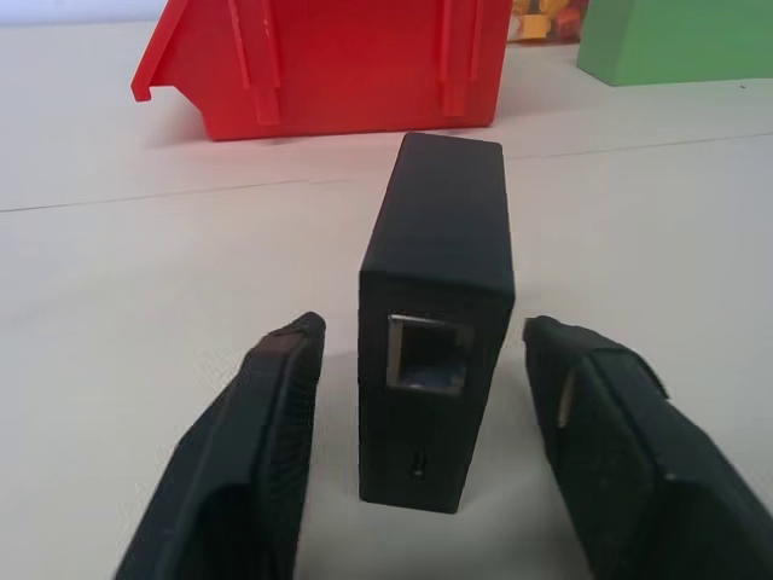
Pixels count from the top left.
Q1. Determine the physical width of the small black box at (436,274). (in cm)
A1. Close to 2.2 cm.

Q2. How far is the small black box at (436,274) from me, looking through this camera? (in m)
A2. Maybe 0.069 m.

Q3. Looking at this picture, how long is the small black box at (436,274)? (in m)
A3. 0.080 m or so.

